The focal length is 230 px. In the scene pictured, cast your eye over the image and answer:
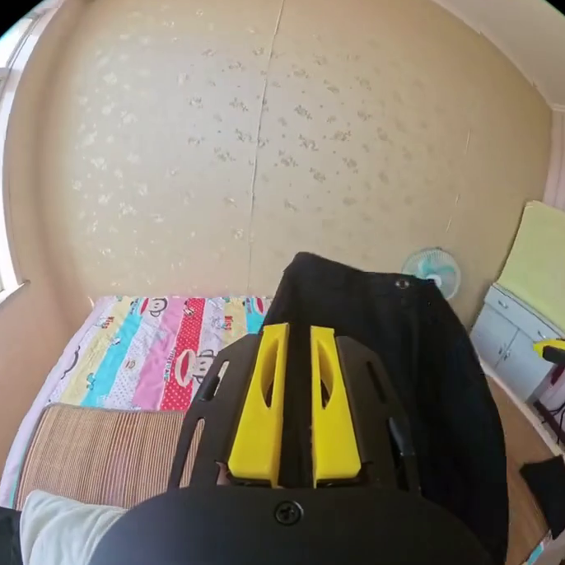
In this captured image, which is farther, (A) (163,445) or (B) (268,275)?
(B) (268,275)

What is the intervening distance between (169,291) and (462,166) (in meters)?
2.005

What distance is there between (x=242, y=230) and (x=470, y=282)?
1.751 m

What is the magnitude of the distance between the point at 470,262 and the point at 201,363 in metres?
1.926

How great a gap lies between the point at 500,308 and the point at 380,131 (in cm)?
162.3

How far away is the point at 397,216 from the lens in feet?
4.204

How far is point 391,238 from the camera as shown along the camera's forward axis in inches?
52.49

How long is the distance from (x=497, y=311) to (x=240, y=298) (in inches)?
79.11

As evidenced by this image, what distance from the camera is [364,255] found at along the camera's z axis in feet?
4.463

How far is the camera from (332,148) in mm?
1113

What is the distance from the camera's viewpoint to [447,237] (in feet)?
4.438

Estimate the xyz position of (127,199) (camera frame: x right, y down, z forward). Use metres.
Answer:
(-0.812, -0.472, 1.061)

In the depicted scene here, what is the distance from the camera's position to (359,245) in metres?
1.335

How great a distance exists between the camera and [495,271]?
1492 mm

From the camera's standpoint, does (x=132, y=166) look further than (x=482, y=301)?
No

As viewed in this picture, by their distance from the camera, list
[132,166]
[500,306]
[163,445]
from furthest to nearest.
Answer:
[500,306] > [132,166] > [163,445]

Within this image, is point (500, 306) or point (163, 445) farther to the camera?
point (500, 306)

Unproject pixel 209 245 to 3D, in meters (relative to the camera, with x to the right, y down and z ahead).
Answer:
(-0.389, -0.210, 1.228)

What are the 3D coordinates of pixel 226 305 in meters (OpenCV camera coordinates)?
(-0.297, 0.117, 1.219)

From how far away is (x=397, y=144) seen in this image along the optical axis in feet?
3.667

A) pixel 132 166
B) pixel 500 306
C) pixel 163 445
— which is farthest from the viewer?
pixel 500 306

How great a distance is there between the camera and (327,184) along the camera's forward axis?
1187 mm

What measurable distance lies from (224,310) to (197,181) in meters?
0.670
